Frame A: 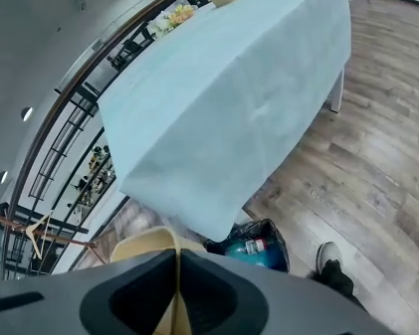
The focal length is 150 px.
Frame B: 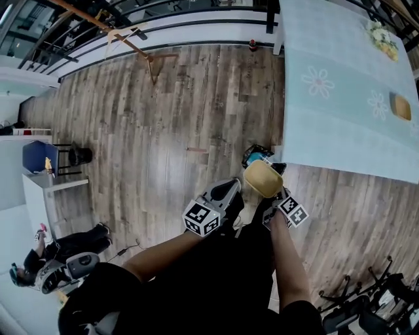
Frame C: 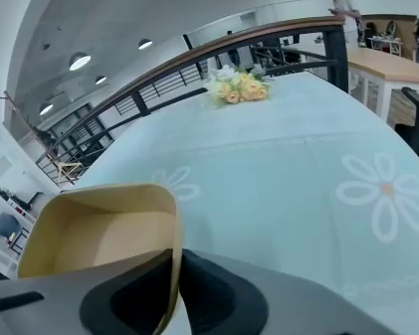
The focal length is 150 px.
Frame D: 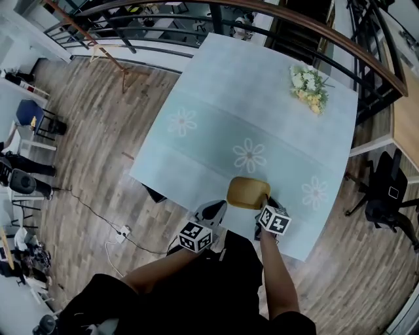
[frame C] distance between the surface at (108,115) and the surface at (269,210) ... 857.4 centimetres
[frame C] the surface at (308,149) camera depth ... 24.8 centimetres
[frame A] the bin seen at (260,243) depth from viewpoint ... 58.2 centimetres
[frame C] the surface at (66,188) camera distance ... 235.7 centimetres
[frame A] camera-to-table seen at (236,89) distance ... 18.1 centimetres
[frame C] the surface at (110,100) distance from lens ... 94.3 centimetres
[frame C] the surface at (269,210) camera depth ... 19.0 centimetres
